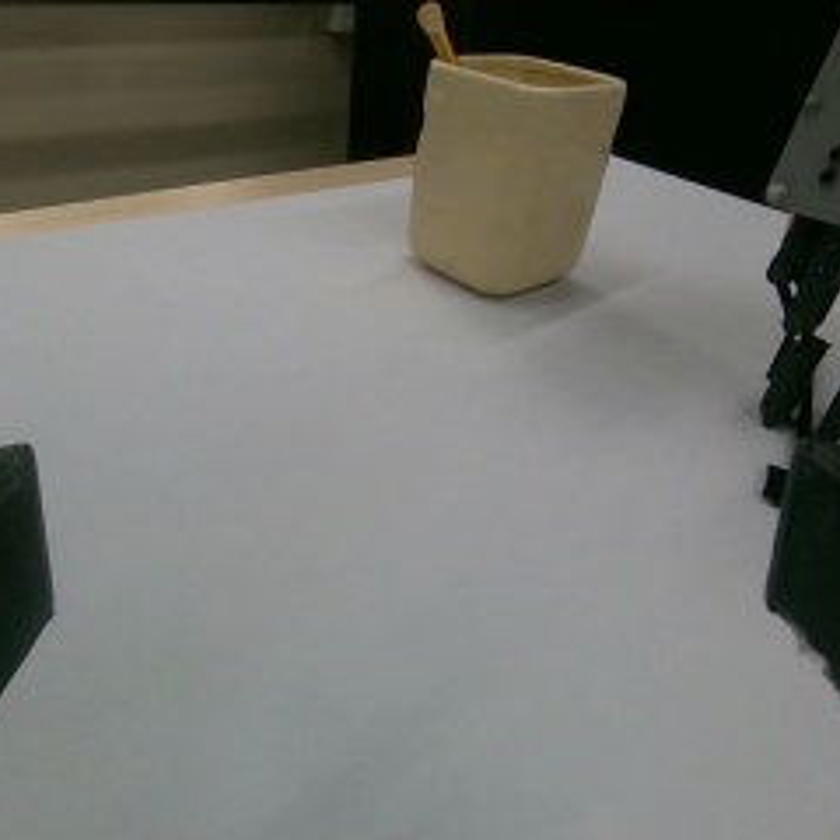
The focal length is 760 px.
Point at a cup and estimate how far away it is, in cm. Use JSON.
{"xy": [519, 113], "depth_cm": 35.9}
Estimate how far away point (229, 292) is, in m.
0.40
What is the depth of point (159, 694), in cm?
19.7
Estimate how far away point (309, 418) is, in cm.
30.8
